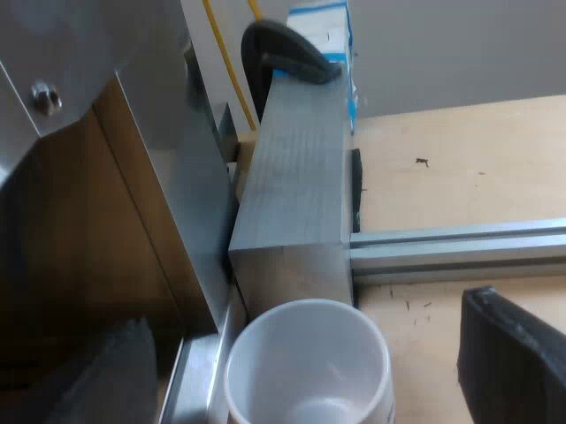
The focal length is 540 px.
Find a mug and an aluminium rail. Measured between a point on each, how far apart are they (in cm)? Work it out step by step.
Mug: at (265, 353), depth: about 29.7 cm
Aluminium rail: at (460, 247), depth: about 39.8 cm
Offset in the image plane: about 14.8 cm
Depth offset = 39.8 - 29.7 = 10.1 cm
Total distance = sqrt(offset in the image plane^2 + depth offset^2) = sqrt(14.8^2 + 10.1^2) = 17.9 cm
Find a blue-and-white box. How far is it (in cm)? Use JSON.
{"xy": [323, 26], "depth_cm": 63.6}
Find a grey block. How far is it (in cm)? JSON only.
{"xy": [296, 159], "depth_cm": 43.7}
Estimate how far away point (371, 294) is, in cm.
42.0
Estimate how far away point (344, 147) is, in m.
0.451
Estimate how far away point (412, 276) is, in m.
0.417
